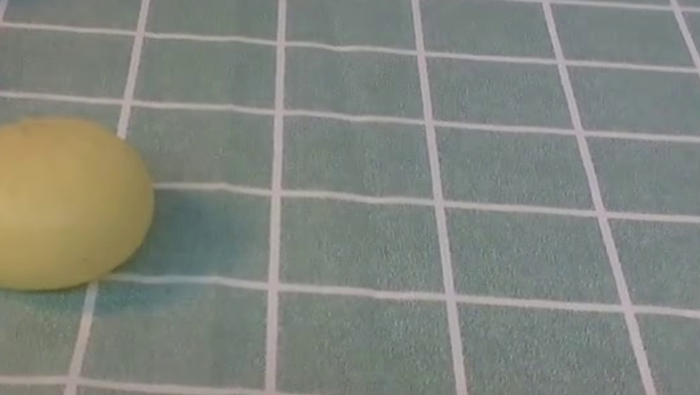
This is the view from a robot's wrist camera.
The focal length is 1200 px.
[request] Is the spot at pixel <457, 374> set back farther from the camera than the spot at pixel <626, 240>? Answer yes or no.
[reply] no
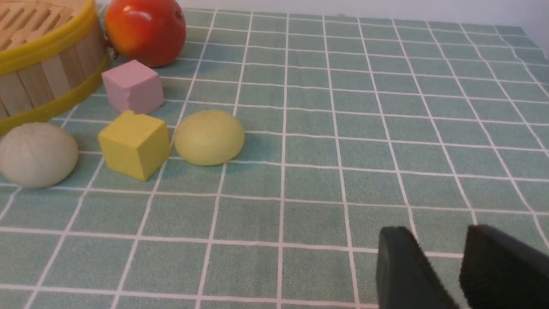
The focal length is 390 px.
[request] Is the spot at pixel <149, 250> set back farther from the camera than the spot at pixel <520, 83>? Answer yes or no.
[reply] no
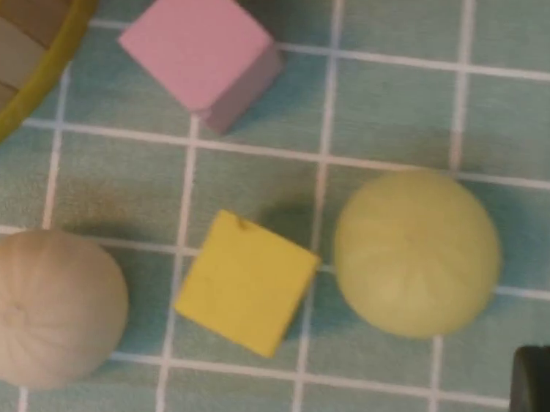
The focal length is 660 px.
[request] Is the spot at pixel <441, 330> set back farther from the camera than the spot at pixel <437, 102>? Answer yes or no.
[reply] no
